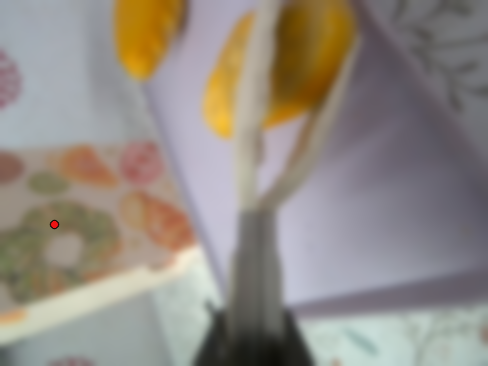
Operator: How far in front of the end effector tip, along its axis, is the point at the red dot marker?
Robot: Roughly 155 mm.
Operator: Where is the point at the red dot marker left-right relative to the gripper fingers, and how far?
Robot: It comes to 224 mm to the left.
